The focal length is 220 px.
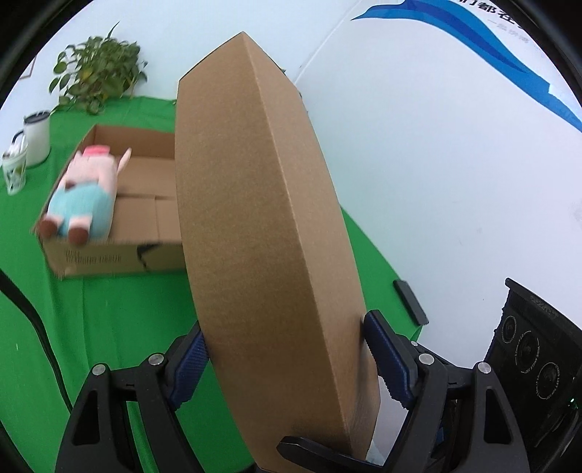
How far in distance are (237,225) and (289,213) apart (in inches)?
0.87

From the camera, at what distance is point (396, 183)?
683 mm

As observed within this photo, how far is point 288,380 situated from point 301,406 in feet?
0.049

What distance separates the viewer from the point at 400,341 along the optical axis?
0.274 feet

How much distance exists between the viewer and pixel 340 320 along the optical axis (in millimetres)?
90

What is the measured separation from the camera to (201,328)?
0.095 metres

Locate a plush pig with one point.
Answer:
(82, 193)

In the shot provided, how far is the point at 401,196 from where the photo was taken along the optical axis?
0.673 metres

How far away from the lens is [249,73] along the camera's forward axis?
0.273 ft

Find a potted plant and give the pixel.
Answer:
(98, 69)

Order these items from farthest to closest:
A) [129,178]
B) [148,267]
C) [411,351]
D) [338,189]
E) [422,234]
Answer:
[338,189] > [422,234] > [129,178] > [148,267] > [411,351]

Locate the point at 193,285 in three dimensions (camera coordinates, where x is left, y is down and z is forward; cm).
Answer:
(4.5, 1.5, 9.5)

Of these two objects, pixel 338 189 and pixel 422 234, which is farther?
pixel 338 189

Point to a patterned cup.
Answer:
(15, 171)

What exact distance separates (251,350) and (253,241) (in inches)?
1.77

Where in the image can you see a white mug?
(36, 137)

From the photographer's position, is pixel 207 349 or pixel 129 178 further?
pixel 129 178

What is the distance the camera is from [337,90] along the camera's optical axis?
2.660 feet

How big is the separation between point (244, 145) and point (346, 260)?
0.079 metres

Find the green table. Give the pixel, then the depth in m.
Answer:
(109, 327), 0.150 m

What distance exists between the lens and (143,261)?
20.7cm

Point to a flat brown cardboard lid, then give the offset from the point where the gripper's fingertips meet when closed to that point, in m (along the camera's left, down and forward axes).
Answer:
(261, 204), offset (0.011, -0.053, -0.049)

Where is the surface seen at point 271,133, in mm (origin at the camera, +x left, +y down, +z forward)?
(8, -48, 80)
